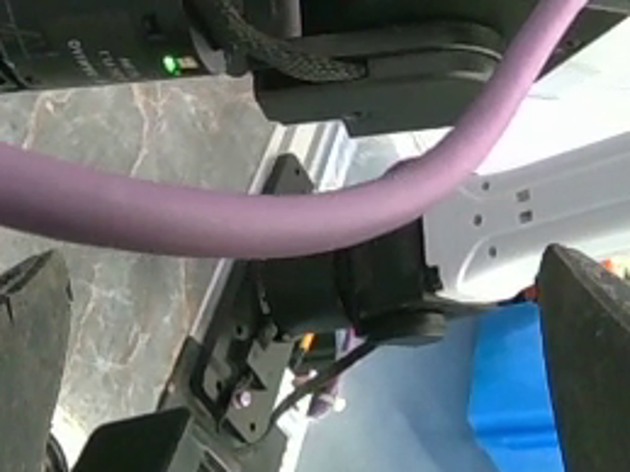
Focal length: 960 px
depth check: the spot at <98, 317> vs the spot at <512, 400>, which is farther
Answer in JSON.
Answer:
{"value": "spot at <512, 400>"}
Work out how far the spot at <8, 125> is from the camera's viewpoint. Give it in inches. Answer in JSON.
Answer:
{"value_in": 17.6}
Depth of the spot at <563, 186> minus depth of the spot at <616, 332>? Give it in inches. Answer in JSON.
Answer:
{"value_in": 13.5}
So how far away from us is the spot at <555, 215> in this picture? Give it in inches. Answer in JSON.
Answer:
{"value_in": 17.9}
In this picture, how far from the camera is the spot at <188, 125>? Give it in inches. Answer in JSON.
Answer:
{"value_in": 22.8}
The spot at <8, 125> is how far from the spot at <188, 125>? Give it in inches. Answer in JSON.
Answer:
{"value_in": 5.8}
